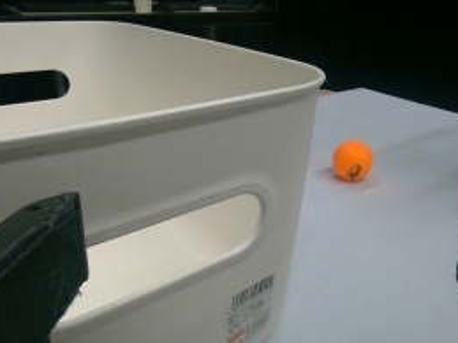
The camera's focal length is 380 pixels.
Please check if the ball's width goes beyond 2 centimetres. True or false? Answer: true
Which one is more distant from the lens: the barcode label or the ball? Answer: ball
